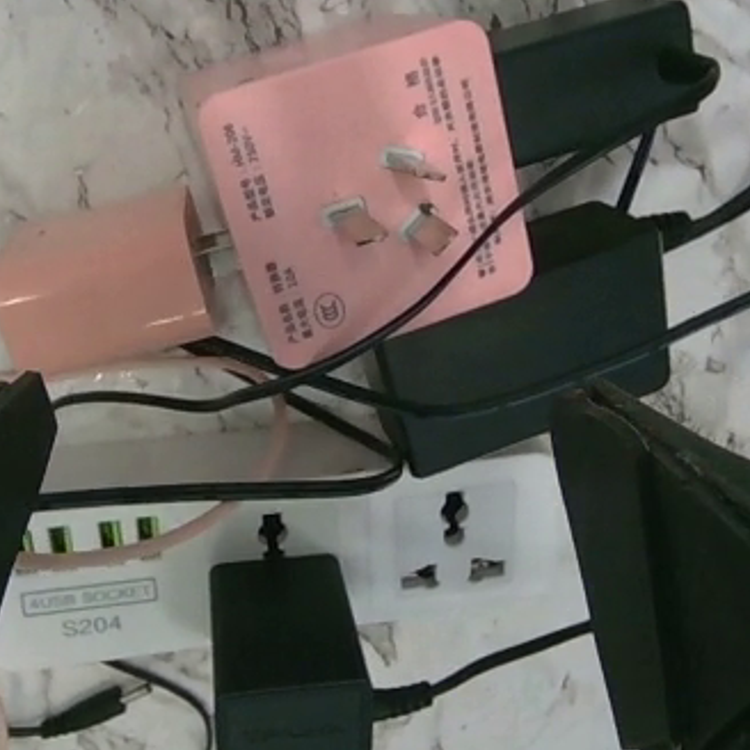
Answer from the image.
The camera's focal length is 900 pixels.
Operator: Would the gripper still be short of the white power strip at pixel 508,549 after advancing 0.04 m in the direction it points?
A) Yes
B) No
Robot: B
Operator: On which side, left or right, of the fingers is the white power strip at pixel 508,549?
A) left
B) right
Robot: B
